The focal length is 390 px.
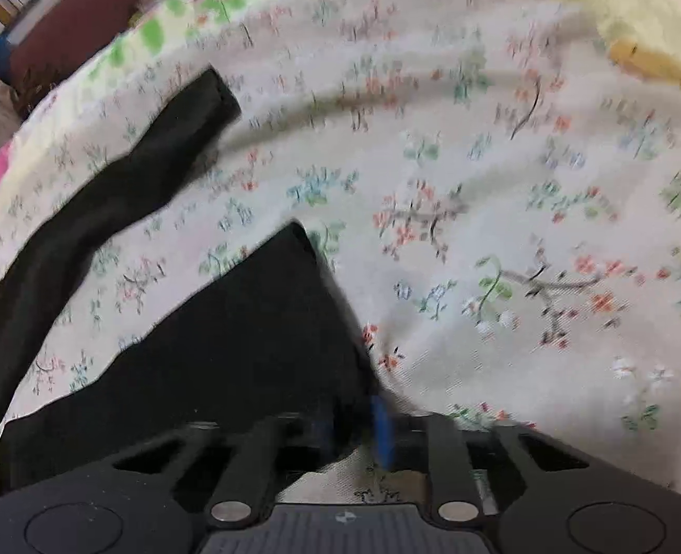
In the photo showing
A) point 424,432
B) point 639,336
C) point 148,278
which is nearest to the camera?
point 424,432

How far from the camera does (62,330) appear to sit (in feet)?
0.949

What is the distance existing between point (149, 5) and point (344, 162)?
5.707ft

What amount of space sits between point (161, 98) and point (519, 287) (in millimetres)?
384

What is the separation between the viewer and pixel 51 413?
227 mm

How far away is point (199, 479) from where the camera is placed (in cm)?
6.3

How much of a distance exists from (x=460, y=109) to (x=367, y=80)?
72 mm

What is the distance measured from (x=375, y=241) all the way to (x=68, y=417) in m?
0.251

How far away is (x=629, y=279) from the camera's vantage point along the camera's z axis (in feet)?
0.463

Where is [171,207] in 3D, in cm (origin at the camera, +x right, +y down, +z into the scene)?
(-13.3, -5.6, 28.2)

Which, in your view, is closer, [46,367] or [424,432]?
[424,432]

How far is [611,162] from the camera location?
0.169 metres

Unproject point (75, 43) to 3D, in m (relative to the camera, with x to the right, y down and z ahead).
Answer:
(-1.260, -1.125, 1.256)

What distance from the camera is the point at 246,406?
171 mm

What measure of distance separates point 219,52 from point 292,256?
268mm

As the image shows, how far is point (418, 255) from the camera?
0.619 ft

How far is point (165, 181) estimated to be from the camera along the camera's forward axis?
0.950 feet

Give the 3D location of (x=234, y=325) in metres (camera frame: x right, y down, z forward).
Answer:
(-0.055, 0.024, 0.193)

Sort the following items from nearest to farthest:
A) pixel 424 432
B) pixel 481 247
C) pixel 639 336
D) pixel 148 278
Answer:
pixel 424 432
pixel 639 336
pixel 481 247
pixel 148 278

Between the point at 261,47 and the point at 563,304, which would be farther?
the point at 261,47

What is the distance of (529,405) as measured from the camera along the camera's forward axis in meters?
0.136

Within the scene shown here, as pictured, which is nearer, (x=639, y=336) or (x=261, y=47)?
(x=639, y=336)

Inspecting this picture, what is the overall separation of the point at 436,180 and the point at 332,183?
6.3cm
